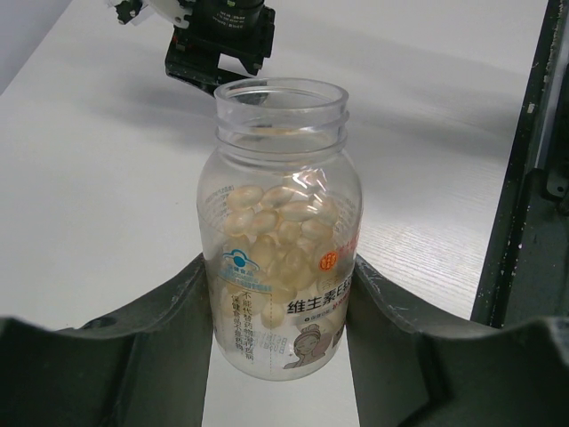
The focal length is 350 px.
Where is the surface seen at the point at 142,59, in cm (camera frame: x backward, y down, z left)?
(-51.1, -23.3, 21.5)

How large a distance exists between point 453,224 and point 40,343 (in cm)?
41.0

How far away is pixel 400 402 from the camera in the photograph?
0.068 metres

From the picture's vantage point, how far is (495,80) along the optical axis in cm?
44.7

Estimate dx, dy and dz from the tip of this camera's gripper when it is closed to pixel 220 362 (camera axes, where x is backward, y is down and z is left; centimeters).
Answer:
(-21.6, 13.7, 6.9)

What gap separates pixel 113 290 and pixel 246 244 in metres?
0.362

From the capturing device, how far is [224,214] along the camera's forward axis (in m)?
0.104

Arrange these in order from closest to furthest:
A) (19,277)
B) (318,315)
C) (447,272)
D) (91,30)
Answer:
(318,315) → (447,272) → (19,277) → (91,30)

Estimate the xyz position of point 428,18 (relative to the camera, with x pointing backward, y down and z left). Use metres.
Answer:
(-0.489, -0.281, -0.201)

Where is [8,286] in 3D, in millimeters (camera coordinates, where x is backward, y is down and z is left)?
(-414, 85, 336)

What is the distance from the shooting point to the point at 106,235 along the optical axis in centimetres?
42.4

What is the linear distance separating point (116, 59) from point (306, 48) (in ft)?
0.935

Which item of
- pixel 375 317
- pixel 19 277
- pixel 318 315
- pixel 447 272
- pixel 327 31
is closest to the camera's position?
pixel 375 317

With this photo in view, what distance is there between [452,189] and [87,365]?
0.419m

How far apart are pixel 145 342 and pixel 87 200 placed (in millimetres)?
437

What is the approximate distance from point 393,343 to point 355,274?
1.77 inches

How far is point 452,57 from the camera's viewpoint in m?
0.464

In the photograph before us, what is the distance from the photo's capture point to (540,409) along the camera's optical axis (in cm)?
3.4

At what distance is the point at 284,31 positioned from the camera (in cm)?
50.4

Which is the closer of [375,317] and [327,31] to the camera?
[375,317]

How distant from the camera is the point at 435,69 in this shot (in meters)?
0.460

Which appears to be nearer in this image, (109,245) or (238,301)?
(238,301)

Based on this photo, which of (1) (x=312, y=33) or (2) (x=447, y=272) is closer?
(2) (x=447, y=272)

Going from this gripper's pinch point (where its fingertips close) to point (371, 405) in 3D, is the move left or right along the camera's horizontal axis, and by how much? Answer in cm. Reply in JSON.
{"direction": "right", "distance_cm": 2.4}

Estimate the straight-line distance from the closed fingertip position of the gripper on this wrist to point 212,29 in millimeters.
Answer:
285

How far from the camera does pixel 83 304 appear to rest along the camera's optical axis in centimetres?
39.8

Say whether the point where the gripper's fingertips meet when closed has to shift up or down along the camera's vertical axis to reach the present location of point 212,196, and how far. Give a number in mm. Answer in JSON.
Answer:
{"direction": "up", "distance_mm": 24}
